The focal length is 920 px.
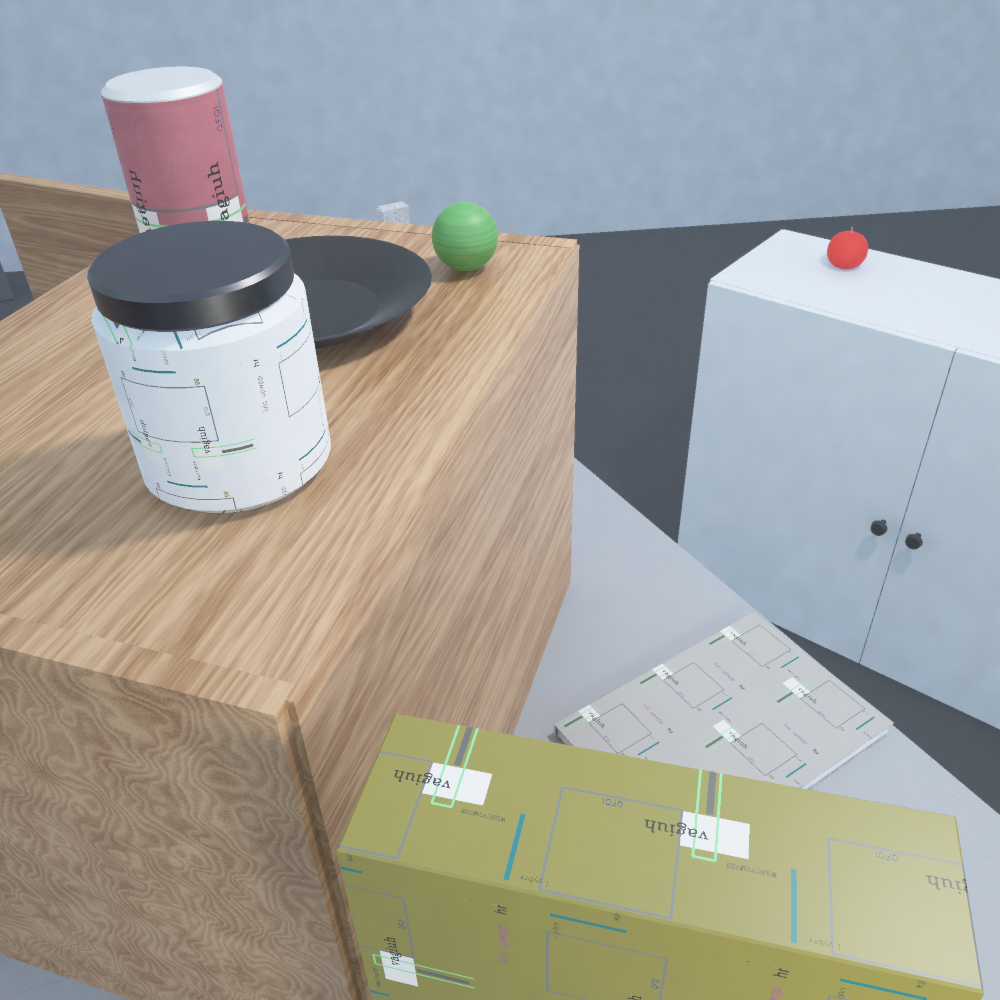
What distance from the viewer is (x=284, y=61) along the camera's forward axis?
3.108m

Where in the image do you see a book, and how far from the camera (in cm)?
(735, 712), 68.3 cm

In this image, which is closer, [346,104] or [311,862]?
[311,862]

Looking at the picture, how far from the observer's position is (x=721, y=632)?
0.748 metres

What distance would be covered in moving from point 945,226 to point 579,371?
1812 millimetres

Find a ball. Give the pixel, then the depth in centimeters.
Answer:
(464, 236), 57.1 centimeters

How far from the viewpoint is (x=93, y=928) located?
1.608 feet

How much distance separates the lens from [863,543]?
5.419ft

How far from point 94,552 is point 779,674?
20.39 inches

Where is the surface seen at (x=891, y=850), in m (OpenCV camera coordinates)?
(0.119, 0.107, 0.281)

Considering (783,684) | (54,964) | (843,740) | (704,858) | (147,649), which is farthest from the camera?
(783,684)

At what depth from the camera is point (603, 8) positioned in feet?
10.211

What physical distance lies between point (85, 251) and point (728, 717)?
2.136 feet

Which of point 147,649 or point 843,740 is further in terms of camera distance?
point 843,740

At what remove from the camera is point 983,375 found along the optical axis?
137.0cm

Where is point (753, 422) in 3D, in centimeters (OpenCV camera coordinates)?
(46.1, -14.1, 167.4)

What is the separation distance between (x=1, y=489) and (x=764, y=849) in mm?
358

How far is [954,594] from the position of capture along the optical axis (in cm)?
158.4

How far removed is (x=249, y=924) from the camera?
0.424 metres
